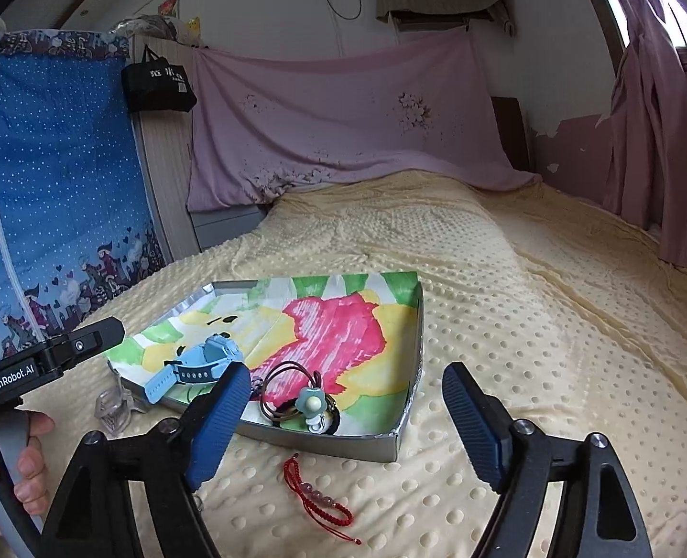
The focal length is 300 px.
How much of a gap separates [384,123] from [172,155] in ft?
3.792

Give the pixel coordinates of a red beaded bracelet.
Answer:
(318, 497)

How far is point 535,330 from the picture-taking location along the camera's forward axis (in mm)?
273

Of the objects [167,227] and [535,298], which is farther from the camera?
[167,227]

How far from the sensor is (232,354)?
26.5 cm

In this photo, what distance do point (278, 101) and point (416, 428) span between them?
175.3 centimetres

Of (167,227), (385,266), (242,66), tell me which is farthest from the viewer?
(242,66)

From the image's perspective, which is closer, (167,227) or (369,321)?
(369,321)

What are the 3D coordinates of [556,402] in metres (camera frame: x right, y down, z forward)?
(0.180, 0.103, 0.183)

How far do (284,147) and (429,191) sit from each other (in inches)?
31.49

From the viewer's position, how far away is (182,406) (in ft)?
0.687

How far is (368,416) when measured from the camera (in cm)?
21.7

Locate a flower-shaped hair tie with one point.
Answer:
(311, 403)

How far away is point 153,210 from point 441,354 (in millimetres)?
1424

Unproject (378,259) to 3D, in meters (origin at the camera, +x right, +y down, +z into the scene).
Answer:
(0.064, -0.035, 0.527)

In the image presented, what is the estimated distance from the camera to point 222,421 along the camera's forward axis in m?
0.080

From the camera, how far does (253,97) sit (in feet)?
4.760

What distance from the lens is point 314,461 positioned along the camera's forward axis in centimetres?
18.2

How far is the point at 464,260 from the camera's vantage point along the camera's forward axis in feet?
1.543
